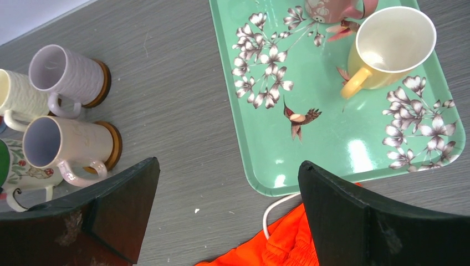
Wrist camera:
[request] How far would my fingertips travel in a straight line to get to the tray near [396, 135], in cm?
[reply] 31.8 centimetres
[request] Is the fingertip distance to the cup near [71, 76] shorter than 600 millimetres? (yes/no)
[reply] yes
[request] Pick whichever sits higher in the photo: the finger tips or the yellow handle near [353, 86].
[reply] the yellow handle near [353, 86]
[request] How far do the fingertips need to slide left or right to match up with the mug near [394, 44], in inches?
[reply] 8.8 inches right
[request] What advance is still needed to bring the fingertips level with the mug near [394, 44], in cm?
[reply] 21.9 centimetres
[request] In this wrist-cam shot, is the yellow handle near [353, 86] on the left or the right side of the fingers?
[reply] right
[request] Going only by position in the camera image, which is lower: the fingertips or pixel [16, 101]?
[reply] the fingertips
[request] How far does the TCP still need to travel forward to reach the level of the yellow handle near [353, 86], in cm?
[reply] 14.9 centimetres
